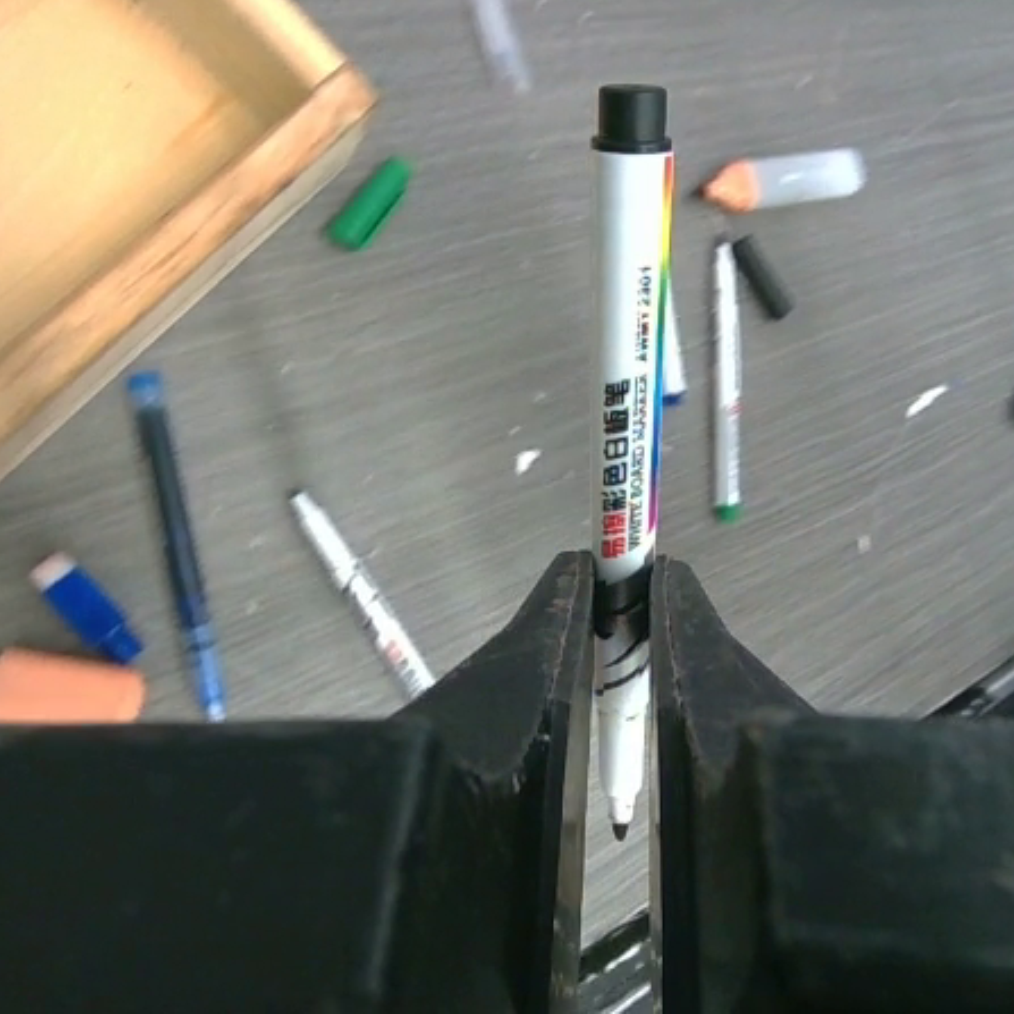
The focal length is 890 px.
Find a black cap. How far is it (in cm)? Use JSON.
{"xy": [629, 107], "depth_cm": 11.0}
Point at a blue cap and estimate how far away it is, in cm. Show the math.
Pixel: (78, 600)
Opposite edges: (43, 560), (133, 659)
Size in the image = √((133 - 43)² + (659 - 560)²) = 134 px
Actual size ≈ 4.0 cm
Depth = focal length × actual size / size in the image = 890 × 4.0 / 134 = 26.6 cm
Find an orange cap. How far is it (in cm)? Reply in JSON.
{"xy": [733, 191], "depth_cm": 41.3}
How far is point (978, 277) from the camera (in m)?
0.511
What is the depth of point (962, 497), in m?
0.485
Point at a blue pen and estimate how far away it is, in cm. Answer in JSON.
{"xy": [184, 572], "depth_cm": 29.0}
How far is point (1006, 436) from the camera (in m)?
0.508
